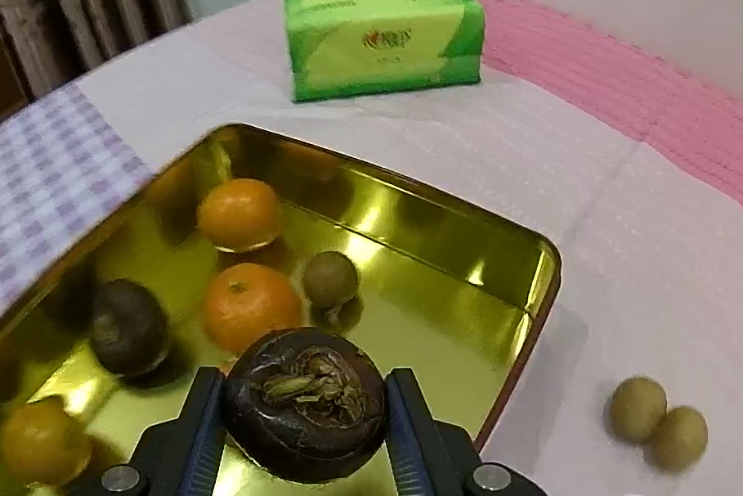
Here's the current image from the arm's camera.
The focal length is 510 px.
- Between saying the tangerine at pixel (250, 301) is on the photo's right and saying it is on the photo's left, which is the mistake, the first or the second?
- The first.
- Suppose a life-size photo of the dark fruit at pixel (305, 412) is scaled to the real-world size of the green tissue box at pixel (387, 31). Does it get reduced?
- No.
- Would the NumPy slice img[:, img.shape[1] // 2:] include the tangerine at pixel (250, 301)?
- No.
